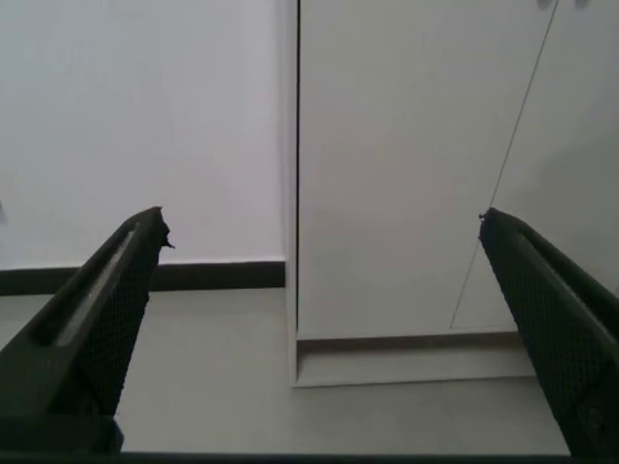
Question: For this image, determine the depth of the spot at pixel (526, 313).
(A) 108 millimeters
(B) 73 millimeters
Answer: (A)

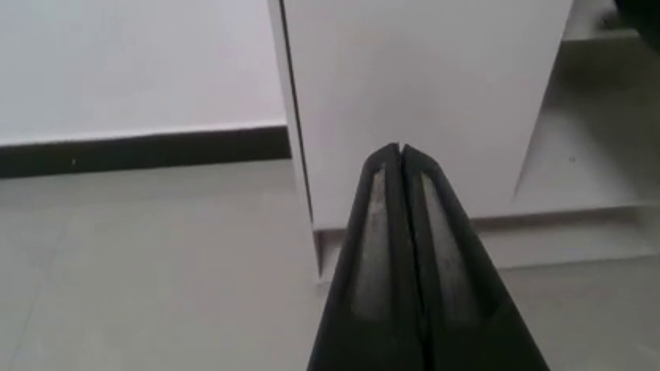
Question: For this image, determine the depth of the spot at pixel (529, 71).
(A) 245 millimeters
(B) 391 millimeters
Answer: (B)

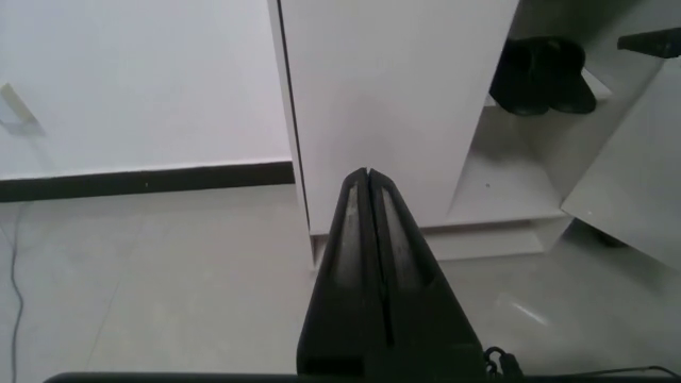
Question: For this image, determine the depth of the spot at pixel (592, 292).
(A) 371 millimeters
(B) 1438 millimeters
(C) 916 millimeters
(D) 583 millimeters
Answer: (D)

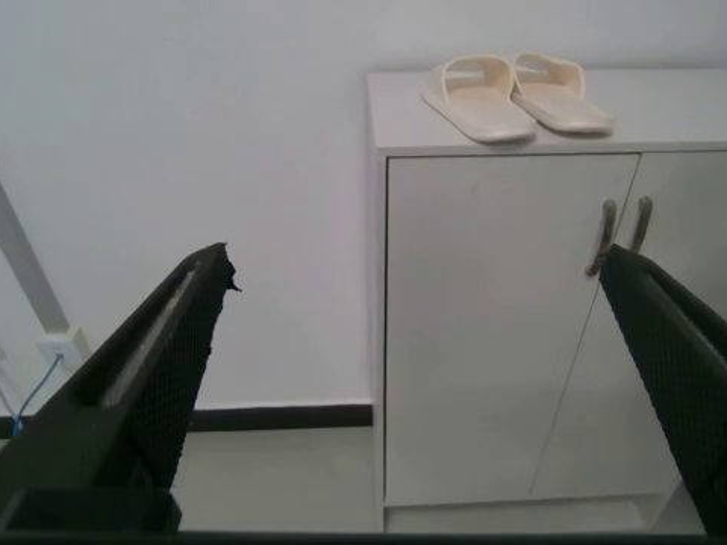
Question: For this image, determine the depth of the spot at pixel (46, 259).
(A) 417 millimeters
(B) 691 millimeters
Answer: (B)

